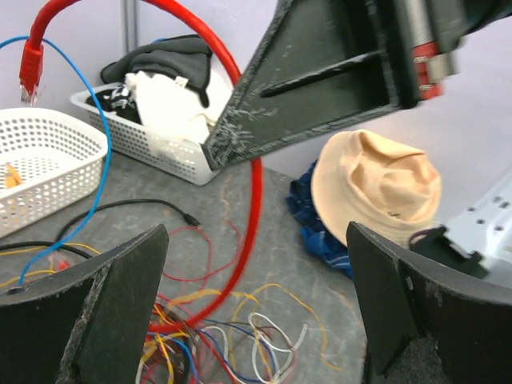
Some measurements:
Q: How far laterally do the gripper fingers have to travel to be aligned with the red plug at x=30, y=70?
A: 12.9 centimetres to the left
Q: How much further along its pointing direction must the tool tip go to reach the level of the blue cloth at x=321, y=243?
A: approx. 17.6 centimetres
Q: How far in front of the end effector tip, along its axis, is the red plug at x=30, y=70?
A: approx. 8.6 centimetres
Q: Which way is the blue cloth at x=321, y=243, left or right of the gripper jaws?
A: right
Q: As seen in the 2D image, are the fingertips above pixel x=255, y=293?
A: yes
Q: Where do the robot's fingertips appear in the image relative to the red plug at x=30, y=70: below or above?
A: below
